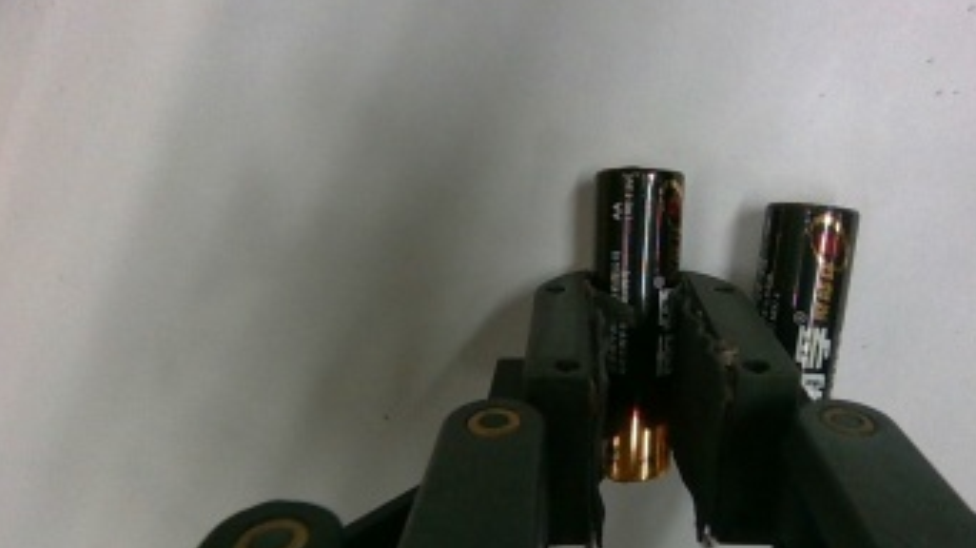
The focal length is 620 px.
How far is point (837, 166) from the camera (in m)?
0.102
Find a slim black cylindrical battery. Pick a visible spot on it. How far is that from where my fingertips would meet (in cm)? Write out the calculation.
Where the fingertips would meet: at (628, 347), depth ≈ 11.4 cm
Slim black cylindrical battery: at (809, 235), depth ≈ 9.0 cm
Forward = object depth − fingertip depth = 9.0 − 11.4 = -2.4 cm
Right of the fingertips ≈ 2.4 cm
Down from the fingertips ≈ -1.8 cm
Straight-line distance = √(forward² + right² + down²) = √((-2.4)² + 2.4² + (-1.8)²) = 3.8 cm
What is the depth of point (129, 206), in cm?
11.0
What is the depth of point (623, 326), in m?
0.089
